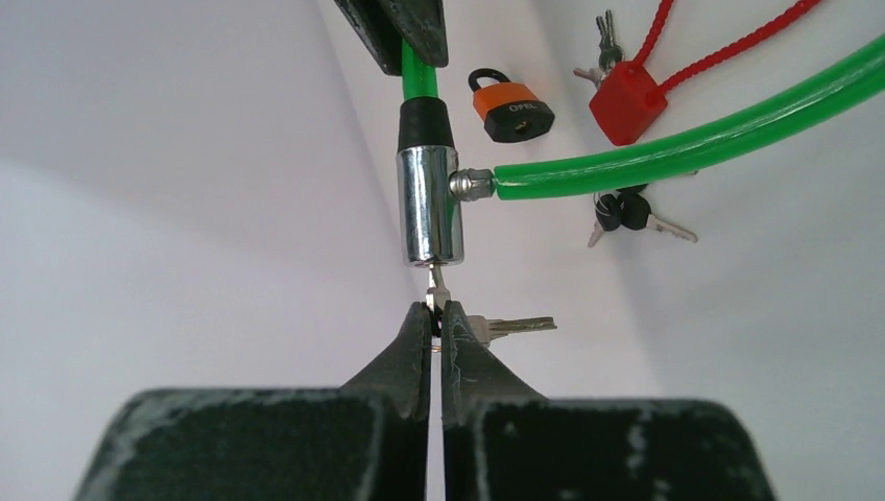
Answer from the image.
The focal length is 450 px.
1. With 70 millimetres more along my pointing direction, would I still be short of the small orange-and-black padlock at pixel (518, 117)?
yes
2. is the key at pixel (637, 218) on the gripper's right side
yes
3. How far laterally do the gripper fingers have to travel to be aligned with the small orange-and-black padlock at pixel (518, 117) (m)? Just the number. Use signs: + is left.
-0.051
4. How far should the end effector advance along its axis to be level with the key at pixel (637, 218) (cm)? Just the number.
10.3
